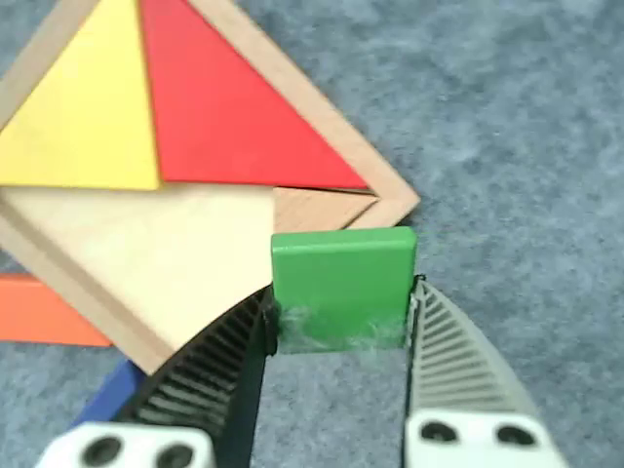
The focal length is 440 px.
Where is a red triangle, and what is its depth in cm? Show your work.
Position in the image: (226, 129)
Opposite edges: (166, 180), (265, 82)
Size in the image = √((265 − 166)² + (180 − 82)²) = 139 px
Actual size ≈ 4.6 cm
Depth = focal length × actual size / size in the image = 440 × 4.6 / 139 = 14.6 cm
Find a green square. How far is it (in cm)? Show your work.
Position in the image: (341, 282)
Opposite edges: (274, 293), (411, 286)
Size in the image = √((411 − 274)² + (293 − 286)²) = 137 px
Actual size ≈ 3.7 cm
Depth = focal length × actual size / size in the image = 440 × 3.7 / 137 = 11.9 cm
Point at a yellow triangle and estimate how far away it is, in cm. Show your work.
Position in the image: (81, 132)
Opposite edges: (79, 29), (79, 186)
Size in the image = 186 − 29 = 157 px
Actual size ≈ 5.0 cm
Depth = focal length × actual size / size in the image = 440 × 5.0 / 157 = 14.0 cm
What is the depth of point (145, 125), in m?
0.143
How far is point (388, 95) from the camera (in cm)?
14.5
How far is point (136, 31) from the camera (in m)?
0.136
